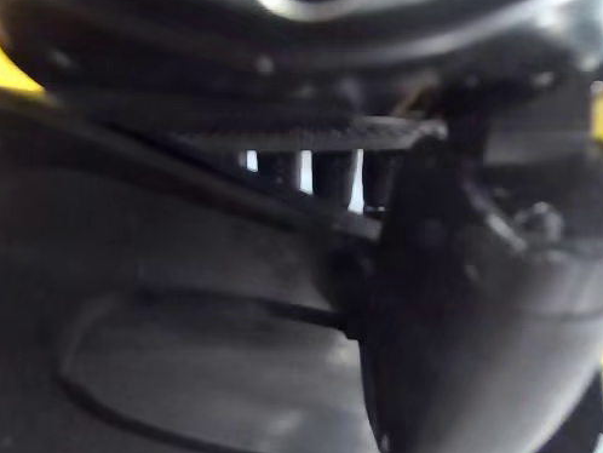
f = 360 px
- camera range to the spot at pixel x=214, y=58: 5.1 cm.
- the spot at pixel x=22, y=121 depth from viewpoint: 7.0 cm.
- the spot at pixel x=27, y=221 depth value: 8.0 cm.
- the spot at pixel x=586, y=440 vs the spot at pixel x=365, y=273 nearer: The spot at pixel x=365, y=273.
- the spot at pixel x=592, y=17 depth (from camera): 4.6 cm.
